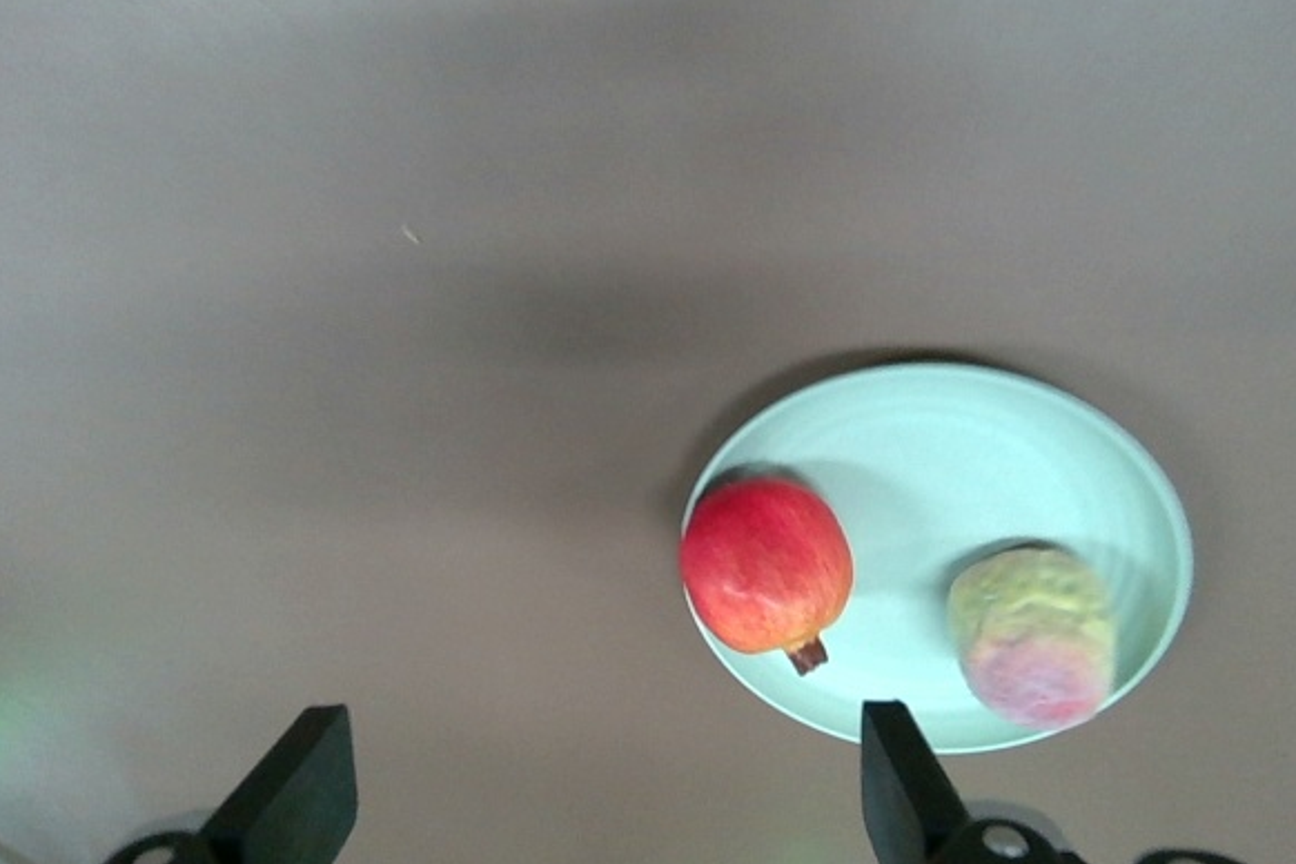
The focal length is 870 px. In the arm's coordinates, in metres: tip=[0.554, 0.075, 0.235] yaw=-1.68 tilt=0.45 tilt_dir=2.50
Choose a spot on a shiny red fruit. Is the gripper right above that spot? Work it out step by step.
Shiny red fruit: pixel (767, 562)
Where the gripper would land: (766, 284)
Gap right in the image ≈ 0.012 m
Gap up in the image ≈ -0.104 m
Image right, in the arm's axes = (cos(yaw), sin(yaw)) = (cos(-1.68), sin(-1.68)) = (-0.109, -0.994)
Image up, in the arm's axes = (-sin(yaw), cos(yaw)) = (0.994, -0.109)
Move = gap right × image right + gap up × image up = 0.012 × (-0.109, -0.994) + (-0.104) × (0.994, -0.109) = (-0.105, -0.001) m
Goal = tip + move = (0.554, 0.075) + (-0.105, -0.001) = (0.449, 0.074) m
Distance to move = √((-0.105)² + (-0.001)²) = 0.105 m
Lined up (within 0.02 m)? 0.105 ≥ 0.02, so no
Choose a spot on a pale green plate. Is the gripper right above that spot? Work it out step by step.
Pale green plate: pixel (949, 448)
Where the gripper would land: (766, 284)
Gap right in the image ≈ 0.084 m
Gap up in the image ≈ -0.068 m
Image right, in the arm's axes = (cos(yaw), sin(yaw)) = (cos(-1.68), sin(-1.68)) = (-0.109, -0.994)
Image up, in the arm's axes = (-sin(yaw), cos(yaw)) = (0.994, -0.109)
Move = gap right × image right + gap up × image up = 0.084 × (-0.109, -0.994) + (-0.068) × (0.994, -0.109) = (-0.077, -0.076) m
Goal = tip + move = (0.554, 0.075) + (-0.077, -0.076) = (0.477, -0.001) m
Distance to move = √((-0.077)² + (-0.076)²) = 0.108 m
Lined up (within 0.02 m)? 0.108 ≥ 0.02, so no
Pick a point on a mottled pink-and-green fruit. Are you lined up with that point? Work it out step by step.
Mottled pink-and-green fruit: pixel (1032, 635)
Where the gripper would land: (766, 284)
Gap right in the image ≈ 0.123 m
Gap up in the image ≈ -0.123 m
Image right, in the arm's axes = (cos(yaw), sin(yaw)) = (cos(-1.68), sin(-1.68)) = (-0.109, -0.994)
Image up, in the arm's axes = (-sin(yaw), cos(yaw)) = (0.994, -0.109)
Move = gap right × image right + gap up × image up = 0.123 × (-0.109, -0.994) + (-0.123) × (0.994, -0.109) = (-0.136, -0.109) m
Goal = tip + move = (0.554, 0.075) + (-0.136, -0.109) = (0.418, -0.034) m
Distance to move = √((-0.136)² + (-0.109)²) = 0.174 m
Lined up (within 0.02 m)? 0.174 ≥ 0.02, so no
